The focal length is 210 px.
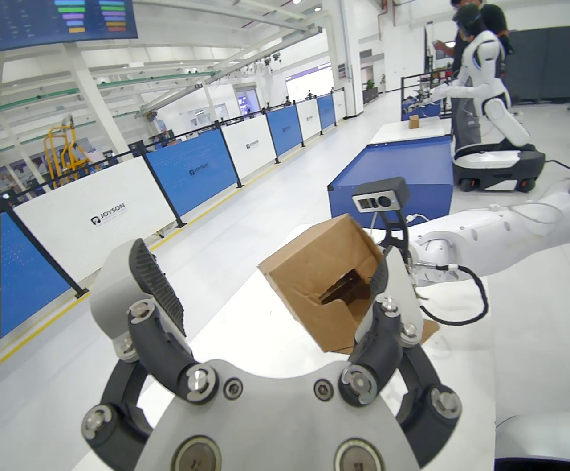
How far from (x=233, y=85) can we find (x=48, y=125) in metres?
4.978

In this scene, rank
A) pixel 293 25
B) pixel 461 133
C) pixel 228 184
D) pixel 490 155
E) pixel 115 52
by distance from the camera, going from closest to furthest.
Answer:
pixel 490 155, pixel 461 133, pixel 228 184, pixel 115 52, pixel 293 25

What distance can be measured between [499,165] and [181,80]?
22.251 feet

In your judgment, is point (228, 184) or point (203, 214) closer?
point (203, 214)

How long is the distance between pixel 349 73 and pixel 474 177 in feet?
18.504

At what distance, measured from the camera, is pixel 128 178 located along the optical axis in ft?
8.242

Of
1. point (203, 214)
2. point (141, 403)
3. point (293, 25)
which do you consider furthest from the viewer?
point (293, 25)

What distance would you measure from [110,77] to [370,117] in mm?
6714

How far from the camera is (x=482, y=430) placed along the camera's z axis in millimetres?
267

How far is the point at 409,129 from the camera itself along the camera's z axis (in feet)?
6.551

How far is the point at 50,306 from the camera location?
2.108 m

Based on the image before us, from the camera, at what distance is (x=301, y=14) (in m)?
5.221

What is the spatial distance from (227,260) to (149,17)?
5355mm

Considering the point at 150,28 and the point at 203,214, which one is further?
the point at 150,28

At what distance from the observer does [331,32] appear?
5.387 m

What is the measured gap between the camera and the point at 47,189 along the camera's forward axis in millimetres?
2021

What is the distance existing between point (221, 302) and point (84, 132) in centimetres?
588.6

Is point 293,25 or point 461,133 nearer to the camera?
point 461,133

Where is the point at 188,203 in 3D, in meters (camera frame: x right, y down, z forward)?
(-1.342, -0.554, 3.205)

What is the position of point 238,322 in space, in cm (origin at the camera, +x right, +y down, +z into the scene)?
(-10.1, 21.5, 55.6)

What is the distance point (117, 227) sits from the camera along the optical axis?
2.482 meters

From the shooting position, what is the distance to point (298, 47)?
593.6 cm

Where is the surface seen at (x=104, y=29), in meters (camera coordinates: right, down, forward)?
(-1.955, -2.381, 2.135)
